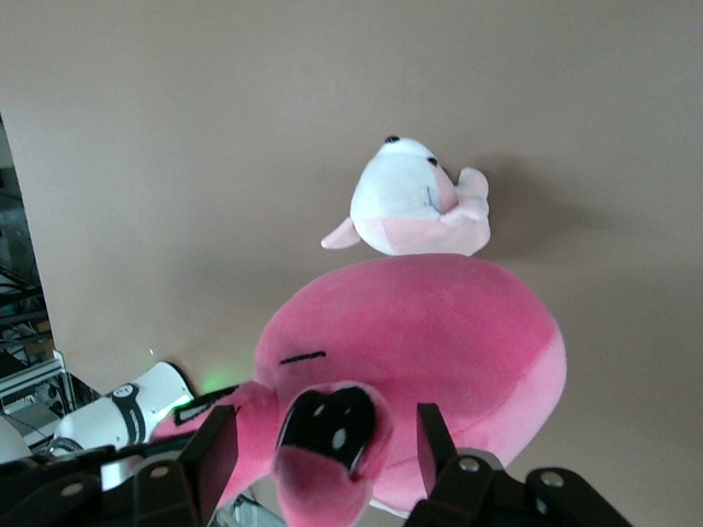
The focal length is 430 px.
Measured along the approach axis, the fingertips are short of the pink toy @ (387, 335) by 6.5 cm.
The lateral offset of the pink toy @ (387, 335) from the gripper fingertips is 2.9 cm to the right.
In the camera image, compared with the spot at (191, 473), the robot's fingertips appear higher.
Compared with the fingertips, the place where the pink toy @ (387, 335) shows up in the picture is higher.
